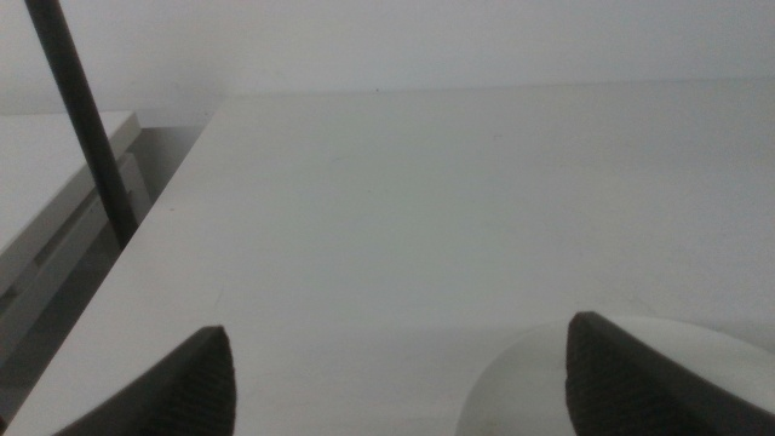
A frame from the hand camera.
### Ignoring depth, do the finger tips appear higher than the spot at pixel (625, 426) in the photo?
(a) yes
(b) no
a

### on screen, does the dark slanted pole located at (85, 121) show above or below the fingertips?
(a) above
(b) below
a

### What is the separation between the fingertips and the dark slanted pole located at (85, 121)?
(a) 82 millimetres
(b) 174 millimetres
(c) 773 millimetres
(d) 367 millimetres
d

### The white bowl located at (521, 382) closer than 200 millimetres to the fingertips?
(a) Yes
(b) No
a

